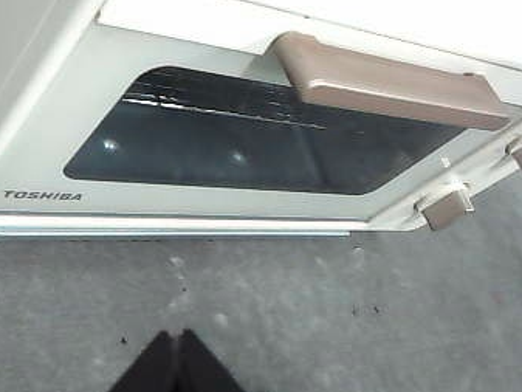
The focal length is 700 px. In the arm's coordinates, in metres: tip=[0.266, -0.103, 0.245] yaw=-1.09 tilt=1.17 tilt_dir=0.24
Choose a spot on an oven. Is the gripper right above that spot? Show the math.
Oven: pixel (257, 8)
Spot straight below the gripper: below the picture
Error right in the picture ≈ 0.038 m
Error up in the picture ≈ 0.151 m
Picture right, in the arm's axes = (cos(yaw), sin(yaw)) = (cos(-1.09), sin(-1.09)) = (0.462, -0.887)
Picture up, in the arm's axes = (-sin(yaw), cos(yaw)) = (0.887, 0.462)
Move = error right · picture right + error up · picture up = 0.038 · (0.462, -0.887) + 0.151 · (0.887, 0.462) = (0.151, 0.036) m
Goal = tip + move = (0.266, -0.103) + (0.151, 0.036) = (0.417, -0.067) m
Length of the move = √(0.151² + 0.036²) = 0.155 m
Lined up (within 0.02 m)? 0.155 ≥ 0.02, so no
